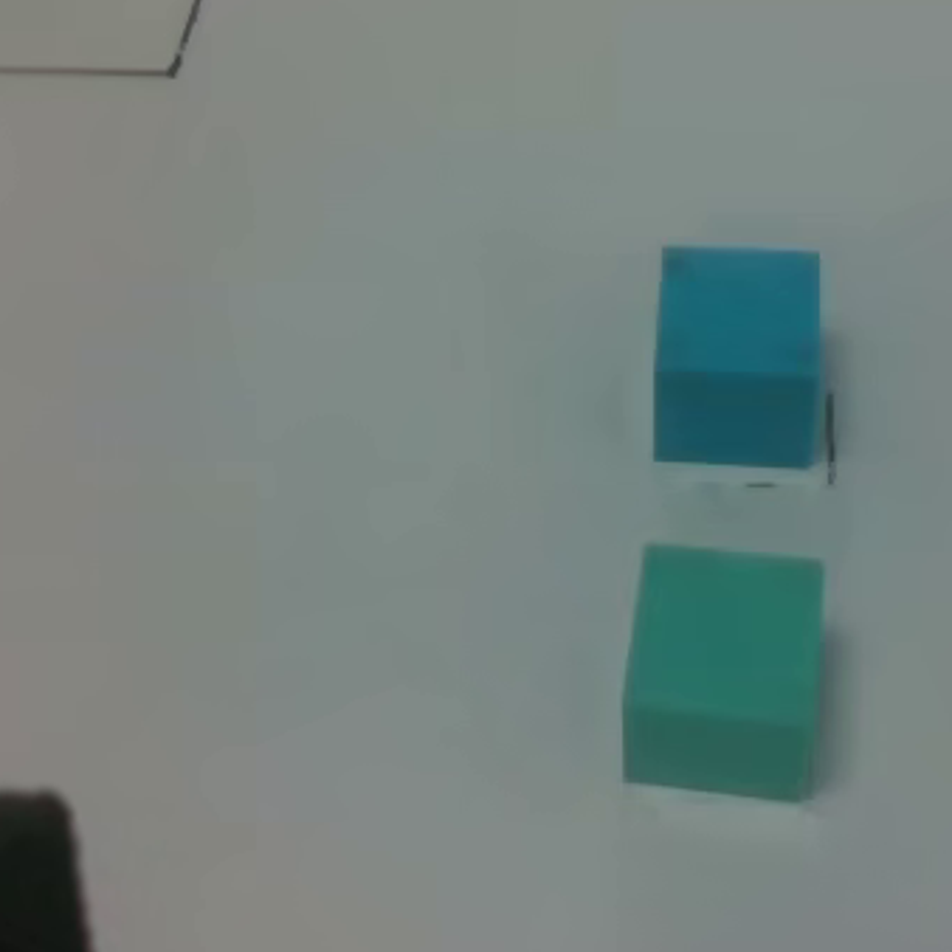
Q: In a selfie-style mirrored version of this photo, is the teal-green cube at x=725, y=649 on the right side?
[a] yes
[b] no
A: b
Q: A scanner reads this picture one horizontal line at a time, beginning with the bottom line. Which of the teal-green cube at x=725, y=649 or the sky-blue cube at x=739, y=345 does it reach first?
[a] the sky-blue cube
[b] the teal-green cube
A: b
